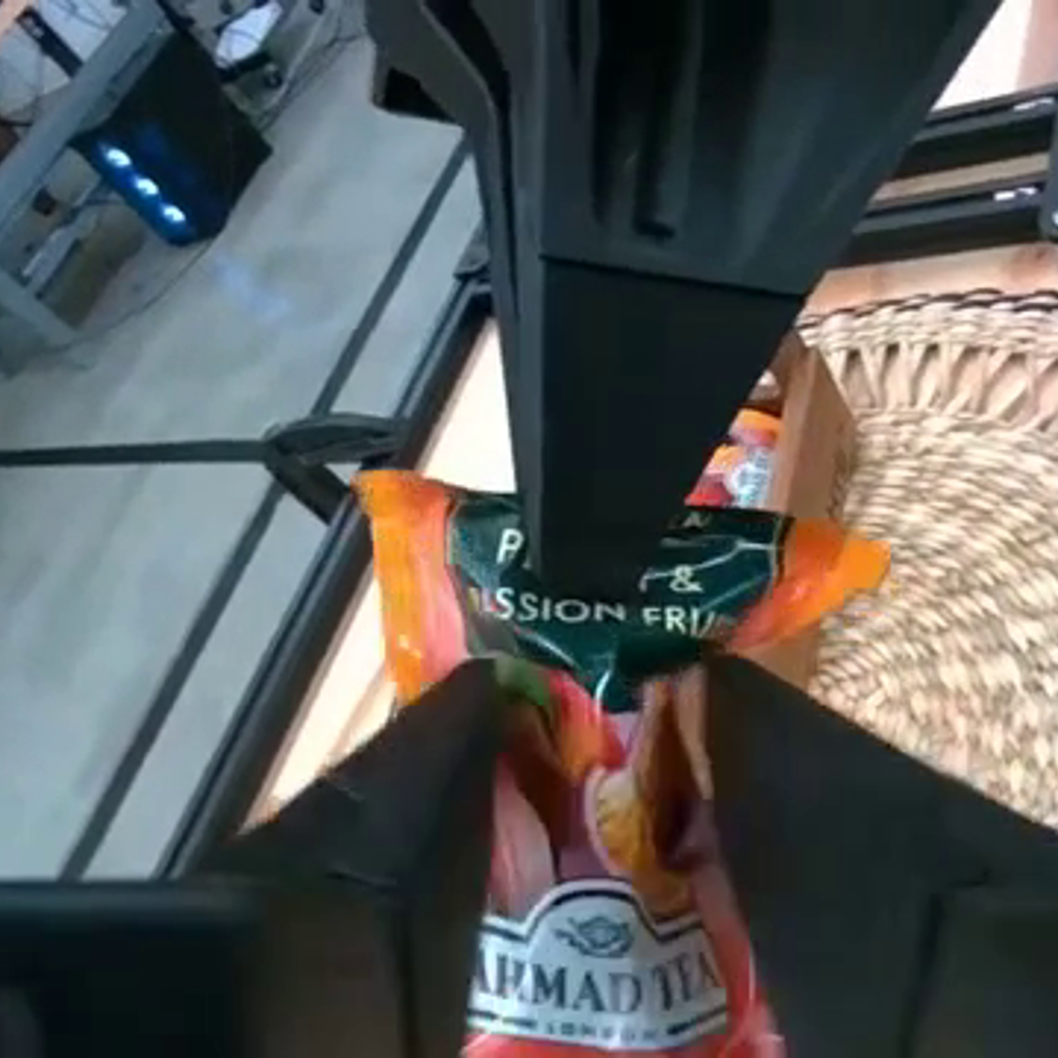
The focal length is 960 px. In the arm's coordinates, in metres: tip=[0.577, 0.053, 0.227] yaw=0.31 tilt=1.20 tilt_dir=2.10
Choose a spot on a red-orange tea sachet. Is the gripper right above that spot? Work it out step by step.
Red-orange tea sachet: pixel (589, 886)
Where the gripper would land: (608, 704)
Error right in the picture: about -0.004 m
Error up in the picture: about -0.022 m
Picture right, in the arm's axes = (cos(yaw), sin(yaw)) = (cos(0.31), sin(0.31)) = (0.952, 0.305)
Picture up, in the arm's axes = (-sin(yaw), cos(yaw)) = (-0.305, 0.952)
Move = error right * picture right + error up * picture up = -0.004 * (0.952, 0.305) + (-0.022) * (-0.305, 0.952) = (0.003, -0.022) m
Goal = tip + move = (0.577, 0.053) + (0.003, -0.022) = (0.580, 0.031) m
Distance to move = sqrt(0.003^2 + (-0.022)^2) = 0.022 m
Lined up (within 0.02 m)? 0.022 >= 0.02, so no
